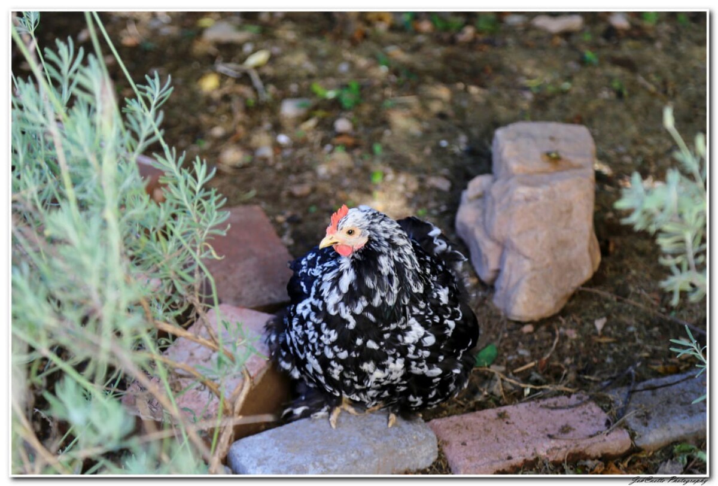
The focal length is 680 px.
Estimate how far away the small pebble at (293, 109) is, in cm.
441.0
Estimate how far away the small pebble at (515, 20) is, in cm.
516.0
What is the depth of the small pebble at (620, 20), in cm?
509.0
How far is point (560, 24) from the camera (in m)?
5.04
